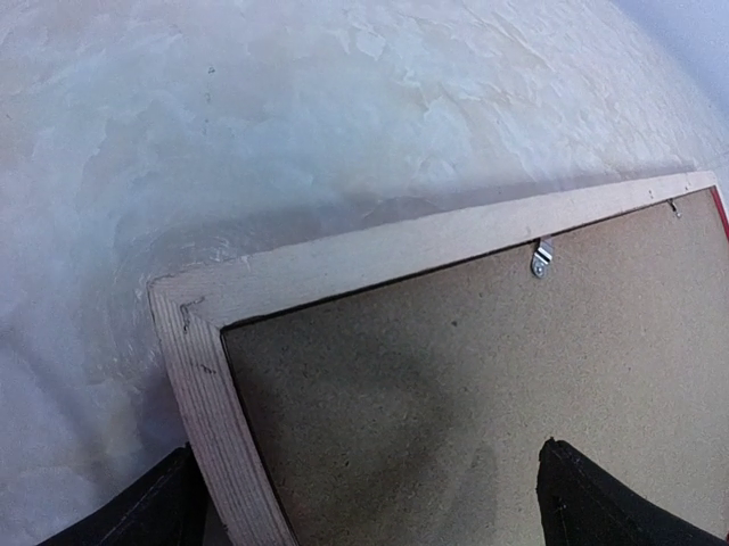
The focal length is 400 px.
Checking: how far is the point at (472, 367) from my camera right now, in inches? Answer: 5.4 inches
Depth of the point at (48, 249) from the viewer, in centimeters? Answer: 9.3 centimeters
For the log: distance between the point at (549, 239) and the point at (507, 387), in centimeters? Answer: 7.0 centimeters
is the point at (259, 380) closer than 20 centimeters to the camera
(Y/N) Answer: Y
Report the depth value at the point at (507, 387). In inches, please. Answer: 5.5 inches
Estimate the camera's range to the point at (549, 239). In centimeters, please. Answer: 16.8 centimeters
